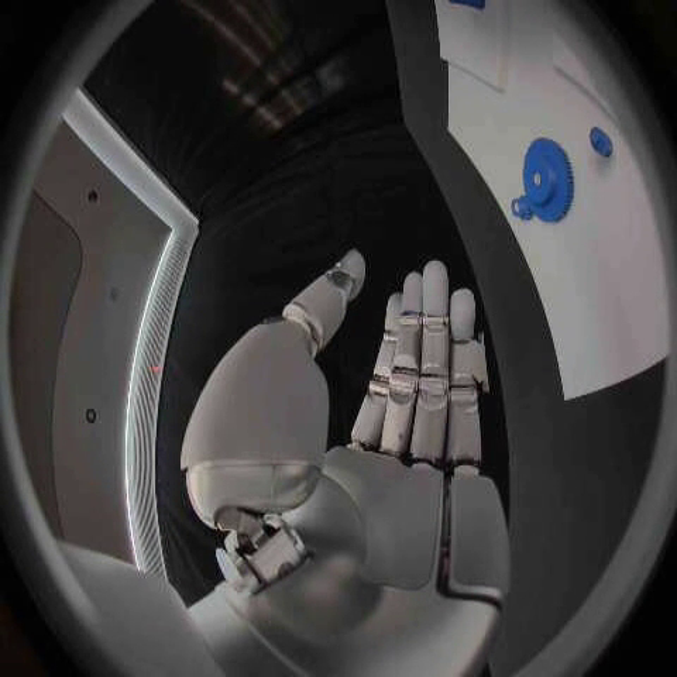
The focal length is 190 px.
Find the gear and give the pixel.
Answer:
(542, 177)

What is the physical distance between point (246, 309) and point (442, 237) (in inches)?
33.92

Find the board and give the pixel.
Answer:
(607,282)

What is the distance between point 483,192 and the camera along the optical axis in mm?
205

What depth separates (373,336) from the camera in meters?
0.605

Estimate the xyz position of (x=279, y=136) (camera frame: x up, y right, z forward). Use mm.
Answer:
(1087, -412, 970)

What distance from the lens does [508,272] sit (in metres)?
0.194

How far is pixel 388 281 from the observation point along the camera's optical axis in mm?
635

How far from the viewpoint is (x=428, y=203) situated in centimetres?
66.0

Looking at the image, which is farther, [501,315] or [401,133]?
[401,133]

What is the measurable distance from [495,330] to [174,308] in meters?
1.772

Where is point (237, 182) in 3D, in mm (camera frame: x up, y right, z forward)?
(970, -806, 1170)

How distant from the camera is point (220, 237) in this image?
112.5 cm

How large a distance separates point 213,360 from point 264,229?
0.622 m

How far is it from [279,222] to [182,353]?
87.2cm

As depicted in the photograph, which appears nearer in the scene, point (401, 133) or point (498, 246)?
point (498, 246)

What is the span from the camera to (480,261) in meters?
0.275

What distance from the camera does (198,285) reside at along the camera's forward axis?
1070 millimetres

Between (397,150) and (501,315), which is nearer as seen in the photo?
(501,315)
